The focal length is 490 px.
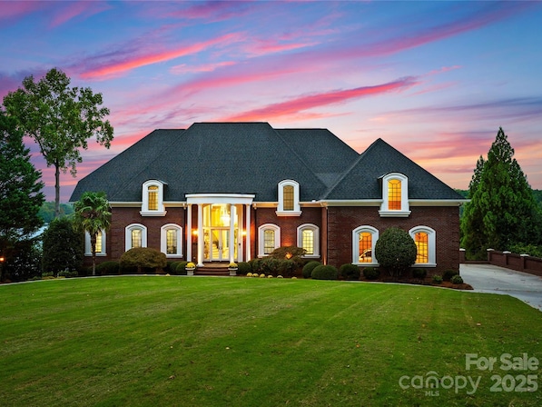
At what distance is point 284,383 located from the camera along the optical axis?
9.61 metres

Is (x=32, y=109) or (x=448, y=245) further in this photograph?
(x=32, y=109)

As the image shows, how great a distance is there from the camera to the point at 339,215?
1243 inches

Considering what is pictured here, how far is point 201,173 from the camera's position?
119 ft

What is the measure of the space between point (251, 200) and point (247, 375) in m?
23.8

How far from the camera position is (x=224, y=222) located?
34.9 m

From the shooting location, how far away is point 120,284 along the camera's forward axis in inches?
983

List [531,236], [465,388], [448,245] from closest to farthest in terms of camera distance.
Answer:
[465,388]
[448,245]
[531,236]

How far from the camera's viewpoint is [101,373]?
398 inches

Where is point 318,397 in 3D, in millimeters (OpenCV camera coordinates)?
(869, 3570, 9004)

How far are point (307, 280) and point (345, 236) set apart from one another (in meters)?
4.81

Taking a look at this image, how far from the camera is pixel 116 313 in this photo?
16304mm

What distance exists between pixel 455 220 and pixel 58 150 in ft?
104

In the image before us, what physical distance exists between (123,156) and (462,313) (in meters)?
29.5

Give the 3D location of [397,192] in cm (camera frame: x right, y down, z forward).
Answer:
(806, -73, 3126)

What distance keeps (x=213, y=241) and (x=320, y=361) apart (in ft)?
80.0

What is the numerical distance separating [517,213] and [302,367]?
42591 mm

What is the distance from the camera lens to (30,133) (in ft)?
135

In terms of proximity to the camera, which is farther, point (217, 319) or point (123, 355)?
point (217, 319)

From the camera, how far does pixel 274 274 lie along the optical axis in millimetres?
31017

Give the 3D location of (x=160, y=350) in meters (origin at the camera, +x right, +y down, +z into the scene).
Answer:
(-2.66, 3.53, 11.74)

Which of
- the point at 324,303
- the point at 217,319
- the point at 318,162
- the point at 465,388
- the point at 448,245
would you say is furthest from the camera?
the point at 318,162
